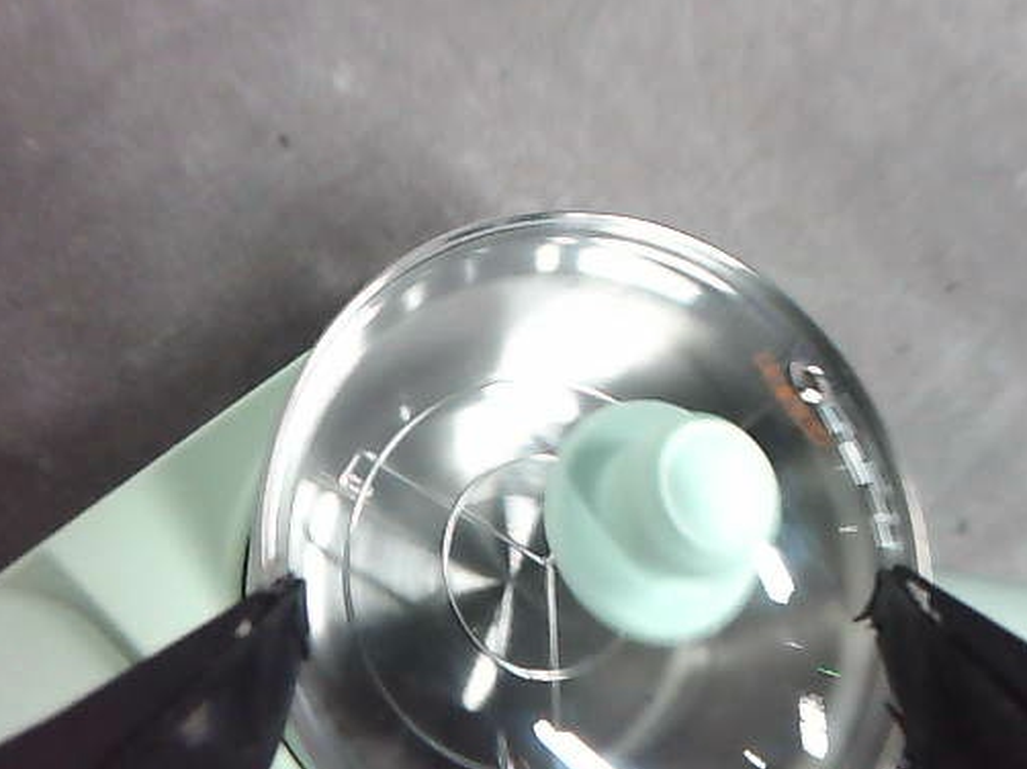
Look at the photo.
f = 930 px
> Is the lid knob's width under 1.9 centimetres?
no
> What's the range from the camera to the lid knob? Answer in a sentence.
That's 17 centimetres.
